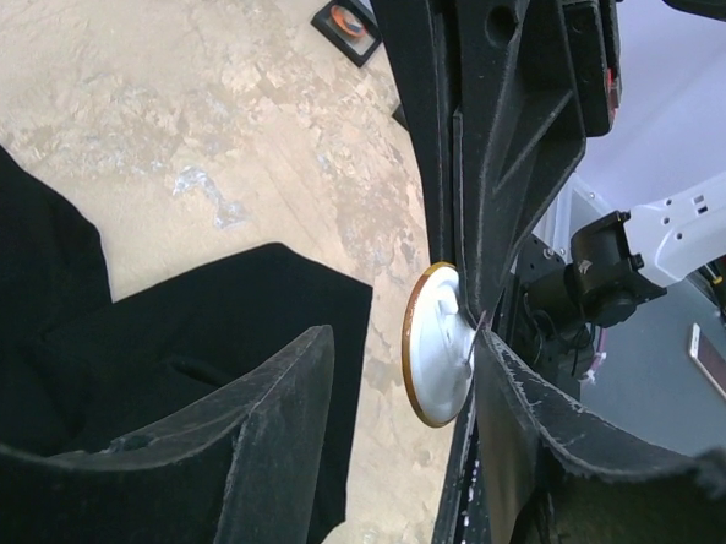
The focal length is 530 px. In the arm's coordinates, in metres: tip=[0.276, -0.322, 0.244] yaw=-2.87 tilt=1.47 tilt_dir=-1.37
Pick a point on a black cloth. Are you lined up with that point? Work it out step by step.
Black cloth: at (45, 366)
Where the gripper would land if lowered vertically: (403, 339)
Error right in the image: about -0.082 m
Error up in the image: about 0.041 m, ignoring height (the point only appears below the landing spot because of the viewpoint)
Image right, in the arm's axes = (cos(yaw), sin(yaw)) = (cos(-2.87), sin(-2.87)) = (-0.963, -0.268)
Image up, in the arm's axes = (-sin(yaw), cos(yaw)) = (0.268, -0.963)
Move = error right * image right + error up * image up = -0.082 * (-0.963, -0.268) + 0.041 * (0.268, -0.963) = (0.090, -0.018) m
Target = tip + move = (0.276, -0.322) + (0.090, -0.018) = (0.366, -0.340) m
Length of the move = sqrt(0.090^2 + (-0.018)^2) = 0.092 m
Lined up (within 0.02 m)? 0.092 >= 0.02, so no
